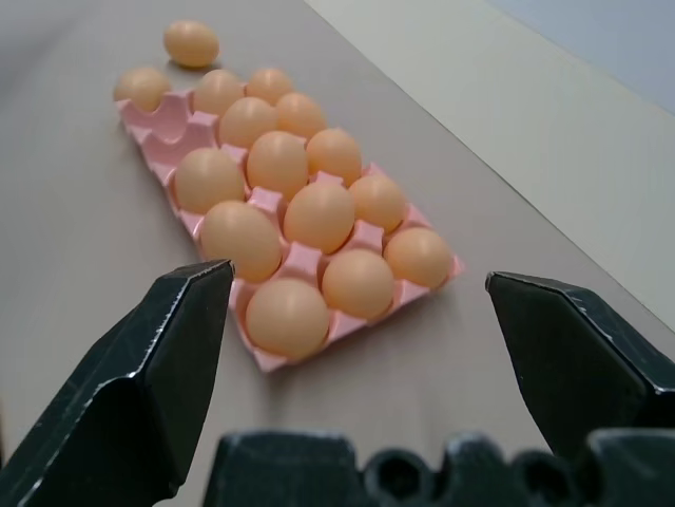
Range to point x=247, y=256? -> 21.6 cm
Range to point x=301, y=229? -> 23.4 cm
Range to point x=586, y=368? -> 6.7 cm
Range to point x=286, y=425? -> 19.4 cm
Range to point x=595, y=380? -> 6.5 cm
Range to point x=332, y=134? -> 28.6 cm
